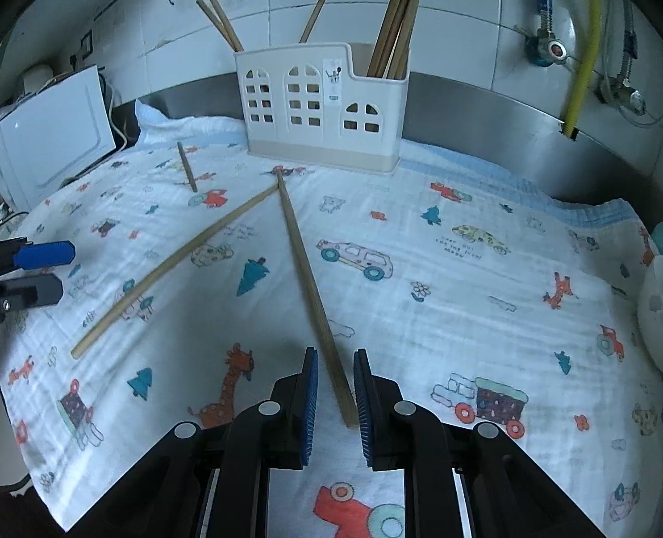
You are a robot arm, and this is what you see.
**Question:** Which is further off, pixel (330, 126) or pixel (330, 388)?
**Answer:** That would be pixel (330, 126).

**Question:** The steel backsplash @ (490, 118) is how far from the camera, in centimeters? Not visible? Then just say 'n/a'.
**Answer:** Around 27.7 cm.

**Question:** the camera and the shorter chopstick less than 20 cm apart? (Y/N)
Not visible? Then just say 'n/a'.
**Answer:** N

